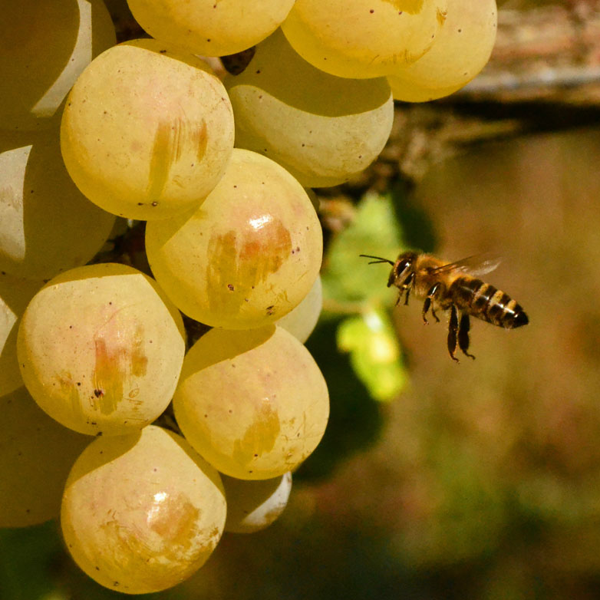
more distant: the spot at column 120, row 254 or the green leaf at column 366, row 242 = the green leaf at column 366, row 242
camera-to-spot at column 100, row 532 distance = 9.5 cm
spatial distance the green leaf at column 366, row 242 to the spot at column 120, row 254 = 5.7 cm
estimated depth of the spot at column 81, row 21 = 9.1 cm
the spot at column 9, row 153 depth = 9.4 cm
